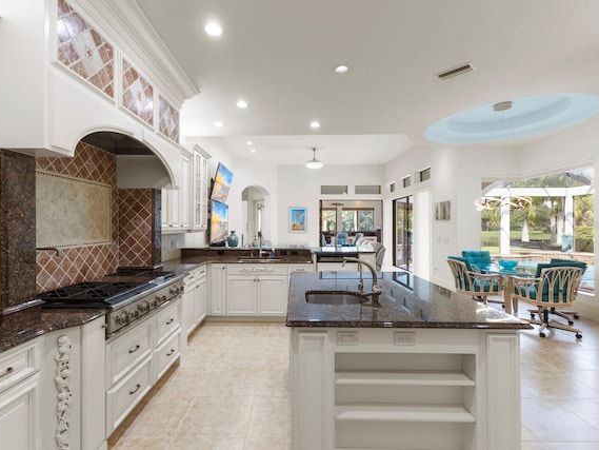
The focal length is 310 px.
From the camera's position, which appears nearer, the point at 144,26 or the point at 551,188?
the point at 144,26

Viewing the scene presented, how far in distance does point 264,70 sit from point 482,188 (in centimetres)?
540

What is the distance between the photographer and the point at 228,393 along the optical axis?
253 centimetres

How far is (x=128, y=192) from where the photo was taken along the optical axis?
291 centimetres

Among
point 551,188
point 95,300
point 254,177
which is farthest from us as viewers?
point 254,177

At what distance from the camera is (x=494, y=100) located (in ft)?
11.6

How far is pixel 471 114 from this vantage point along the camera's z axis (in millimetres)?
4974

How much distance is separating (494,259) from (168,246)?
20.8 feet

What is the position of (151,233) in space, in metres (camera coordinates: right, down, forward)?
(-1.44, 0.08, 2.92)

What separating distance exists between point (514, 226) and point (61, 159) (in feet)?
25.5

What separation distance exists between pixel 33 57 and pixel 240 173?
7303 mm

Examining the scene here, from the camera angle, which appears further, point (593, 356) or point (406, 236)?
point (406, 236)

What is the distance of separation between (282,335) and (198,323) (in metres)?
1.08

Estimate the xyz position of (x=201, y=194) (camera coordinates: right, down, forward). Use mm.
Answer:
(-1526, -474, 4719)

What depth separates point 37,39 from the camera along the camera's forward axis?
139cm

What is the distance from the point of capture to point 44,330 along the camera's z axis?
1.37 metres

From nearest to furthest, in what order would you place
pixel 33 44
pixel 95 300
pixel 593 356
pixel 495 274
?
pixel 33 44 → pixel 95 300 → pixel 593 356 → pixel 495 274

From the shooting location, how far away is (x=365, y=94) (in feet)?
10.9

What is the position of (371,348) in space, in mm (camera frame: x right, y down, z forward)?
(361, 625, 1579)

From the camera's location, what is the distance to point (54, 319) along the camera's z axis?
1496 millimetres

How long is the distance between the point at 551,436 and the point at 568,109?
4.36m

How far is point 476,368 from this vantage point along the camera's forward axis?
5.21 feet

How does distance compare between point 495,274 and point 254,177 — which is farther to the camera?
point 254,177
